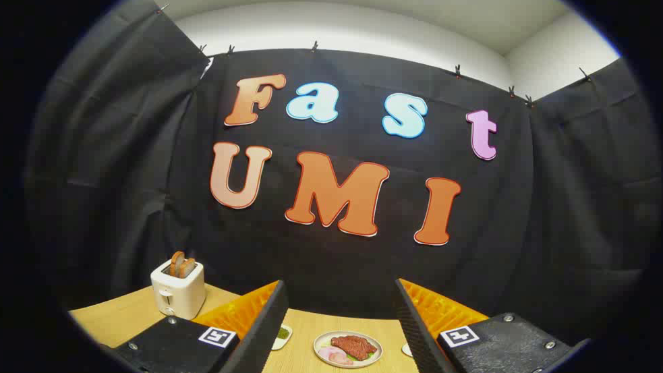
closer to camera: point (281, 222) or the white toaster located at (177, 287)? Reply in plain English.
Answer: Of point (281, 222) and the white toaster located at (177, 287), the shallower in depth is the white toaster located at (177, 287).
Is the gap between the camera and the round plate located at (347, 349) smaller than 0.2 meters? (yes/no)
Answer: no
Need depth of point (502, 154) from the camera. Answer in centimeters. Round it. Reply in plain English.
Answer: Point (502, 154) sits 82 centimeters from the camera.
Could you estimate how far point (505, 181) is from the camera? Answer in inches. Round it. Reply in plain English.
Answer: The camera is separated from point (505, 181) by 32 inches.
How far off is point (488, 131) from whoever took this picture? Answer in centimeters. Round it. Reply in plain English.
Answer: Relative to the camera, point (488, 131) sits at a depth of 85 centimeters.
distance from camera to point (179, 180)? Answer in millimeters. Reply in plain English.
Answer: Seen from the camera, point (179, 180) lies at a depth of 949 millimeters.
